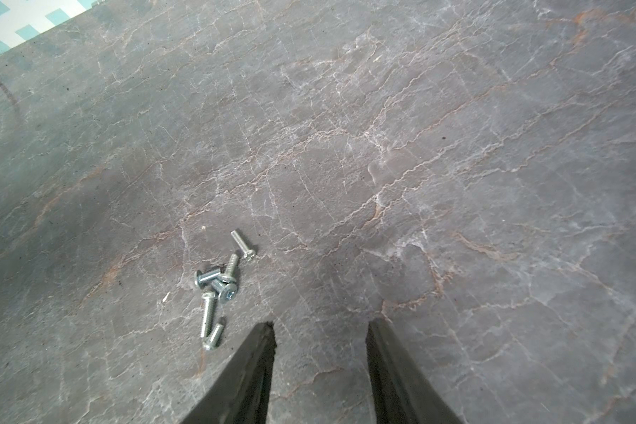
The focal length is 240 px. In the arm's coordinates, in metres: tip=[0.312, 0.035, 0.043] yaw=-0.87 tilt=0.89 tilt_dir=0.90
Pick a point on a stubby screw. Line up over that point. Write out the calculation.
Stubby screw: pixel (210, 343)
Spot straight below the gripper: (336, 334)
Offset right in the image: about -0.073 m
Offset up in the image: about -0.006 m
Image right, in the arm's axes = (cos(yaw), sin(yaw)) = (cos(-0.87), sin(-0.87)) = (0.645, -0.764)
Image up, in the arm's axes = (-sin(yaw), cos(yaw)) = (0.764, 0.645)
Move = offset right * image right + offset up * image up = -0.073 * (0.645, -0.764) + (-0.006) * (0.764, 0.645) = (-0.052, 0.052) m
Target = tip + move = (0.312, 0.035) + (-0.052, 0.052) = (0.260, 0.087) m
Length of the move = sqrt((-0.052)^2 + 0.052^2) = 0.074 m
Lined up before moving (within 0.02 m)? 0.074 >= 0.02, so no
